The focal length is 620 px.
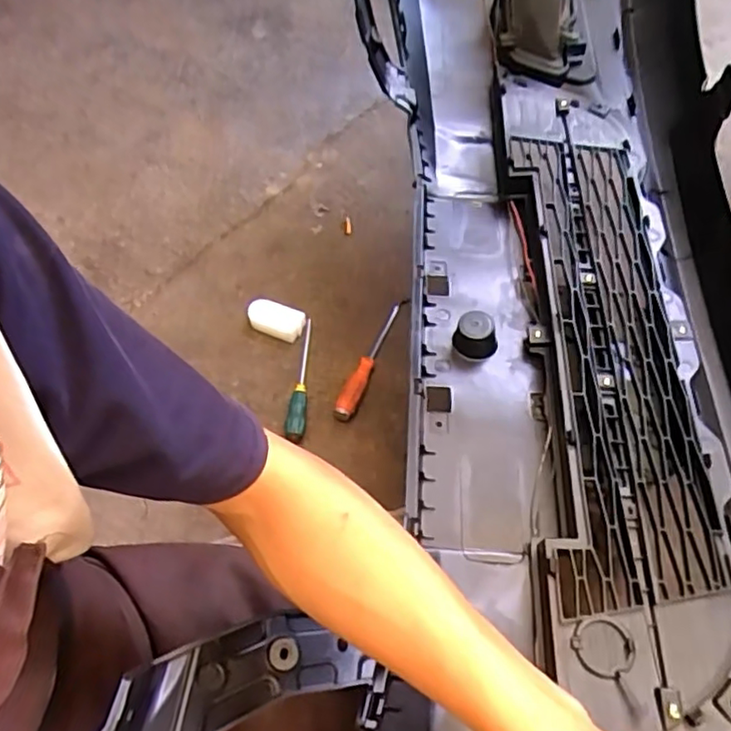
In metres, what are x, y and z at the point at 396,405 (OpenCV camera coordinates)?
(0.050, 0.065, 0.994)

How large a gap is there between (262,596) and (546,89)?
33.41 inches

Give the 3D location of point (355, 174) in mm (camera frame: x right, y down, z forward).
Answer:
(-22, -411, 1328)

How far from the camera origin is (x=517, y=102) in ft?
3.101

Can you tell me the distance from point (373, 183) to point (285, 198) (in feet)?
0.640

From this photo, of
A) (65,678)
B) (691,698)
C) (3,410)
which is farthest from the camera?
(691,698)

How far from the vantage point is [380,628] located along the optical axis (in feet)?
1.106

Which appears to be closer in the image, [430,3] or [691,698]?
[691,698]

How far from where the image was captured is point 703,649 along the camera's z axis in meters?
0.508

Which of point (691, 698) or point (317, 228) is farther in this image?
point (317, 228)

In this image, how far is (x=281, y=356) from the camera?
1067 millimetres

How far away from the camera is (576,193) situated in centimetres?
83.7

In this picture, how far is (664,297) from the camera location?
28.44 inches

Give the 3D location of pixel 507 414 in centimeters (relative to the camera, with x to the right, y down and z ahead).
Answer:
(16.0, 5.5, 69.4)

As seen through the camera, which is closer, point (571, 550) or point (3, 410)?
point (3, 410)

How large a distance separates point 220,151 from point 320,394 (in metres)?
0.665

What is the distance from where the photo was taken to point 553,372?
712mm

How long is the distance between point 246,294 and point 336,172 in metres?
0.375

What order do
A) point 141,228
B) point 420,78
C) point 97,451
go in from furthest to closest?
point 141,228, point 420,78, point 97,451

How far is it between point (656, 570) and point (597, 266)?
36.9 centimetres

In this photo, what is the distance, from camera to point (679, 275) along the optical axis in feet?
2.612

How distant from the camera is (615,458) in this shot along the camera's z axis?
0.621 meters

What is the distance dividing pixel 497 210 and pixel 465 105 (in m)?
0.261
